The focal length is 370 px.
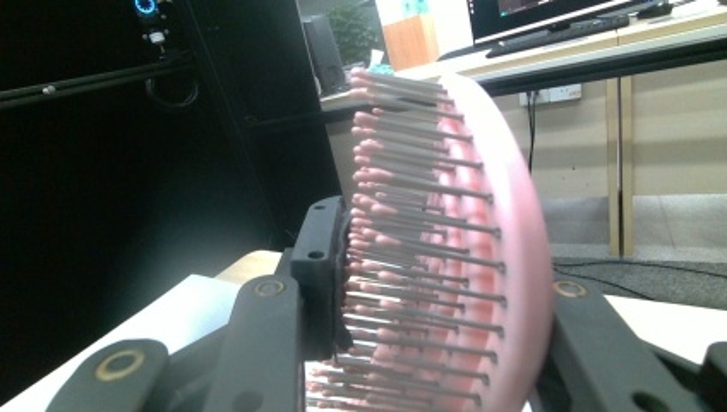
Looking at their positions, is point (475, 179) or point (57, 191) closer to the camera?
point (475, 179)

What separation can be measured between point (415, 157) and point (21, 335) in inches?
53.81

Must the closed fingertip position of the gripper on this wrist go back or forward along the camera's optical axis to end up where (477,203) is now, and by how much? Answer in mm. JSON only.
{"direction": "back", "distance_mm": 46}

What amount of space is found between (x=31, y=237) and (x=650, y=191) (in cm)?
180.2

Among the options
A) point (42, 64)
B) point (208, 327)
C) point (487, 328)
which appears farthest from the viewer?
point (42, 64)

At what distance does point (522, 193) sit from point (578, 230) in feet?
5.072

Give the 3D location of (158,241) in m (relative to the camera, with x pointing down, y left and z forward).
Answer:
(0.129, 0.729, 1.324)

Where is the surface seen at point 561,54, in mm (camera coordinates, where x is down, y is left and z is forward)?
(-427, -562, 1046)

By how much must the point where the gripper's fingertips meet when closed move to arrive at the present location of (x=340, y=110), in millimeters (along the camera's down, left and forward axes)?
(-295, 78, 1029)

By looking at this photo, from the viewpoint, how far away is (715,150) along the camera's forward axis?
100.2 centimetres

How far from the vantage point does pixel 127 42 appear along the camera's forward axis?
1.224m

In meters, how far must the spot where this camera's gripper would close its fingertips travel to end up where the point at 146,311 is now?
0.461

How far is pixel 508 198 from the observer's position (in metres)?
0.062

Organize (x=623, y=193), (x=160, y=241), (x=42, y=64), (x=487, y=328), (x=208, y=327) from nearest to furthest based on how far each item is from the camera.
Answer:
(x=487, y=328)
(x=208, y=327)
(x=42, y=64)
(x=623, y=193)
(x=160, y=241)

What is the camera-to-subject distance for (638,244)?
51.34 inches

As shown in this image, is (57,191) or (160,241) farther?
(160,241)

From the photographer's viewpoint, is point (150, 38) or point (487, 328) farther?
point (150, 38)

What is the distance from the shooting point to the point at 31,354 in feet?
3.361

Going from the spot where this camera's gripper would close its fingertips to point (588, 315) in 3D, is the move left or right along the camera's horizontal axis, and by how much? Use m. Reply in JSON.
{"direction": "right", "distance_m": 0.030}

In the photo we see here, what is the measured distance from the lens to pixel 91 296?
114.8 centimetres

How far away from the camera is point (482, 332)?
0.064 meters

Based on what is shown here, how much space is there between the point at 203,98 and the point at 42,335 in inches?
35.63

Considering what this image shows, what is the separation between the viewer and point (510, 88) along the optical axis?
0.882m

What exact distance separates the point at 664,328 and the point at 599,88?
3.300 feet

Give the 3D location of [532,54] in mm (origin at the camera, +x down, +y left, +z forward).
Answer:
(-470, -528, 1154)

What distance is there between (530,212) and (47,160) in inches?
53.22

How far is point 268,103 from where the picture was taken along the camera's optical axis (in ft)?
4.313
